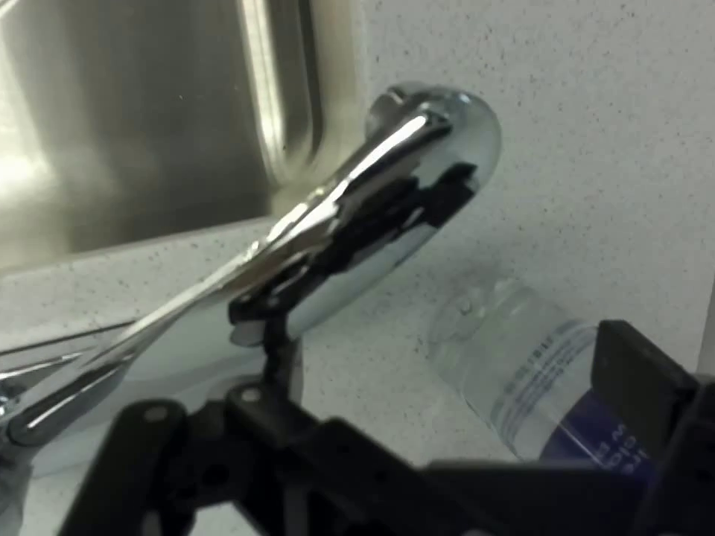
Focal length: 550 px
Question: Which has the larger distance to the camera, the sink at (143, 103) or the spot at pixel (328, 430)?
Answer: sink at (143, 103)

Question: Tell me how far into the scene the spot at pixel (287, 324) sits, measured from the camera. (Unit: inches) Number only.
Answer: 6.1

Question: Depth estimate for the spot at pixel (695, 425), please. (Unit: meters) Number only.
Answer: 0.099

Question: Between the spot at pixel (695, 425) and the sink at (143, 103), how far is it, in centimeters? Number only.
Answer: 35.9

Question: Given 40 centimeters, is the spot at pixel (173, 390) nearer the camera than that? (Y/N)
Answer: Y

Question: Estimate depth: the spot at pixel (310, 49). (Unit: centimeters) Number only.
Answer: 34.0

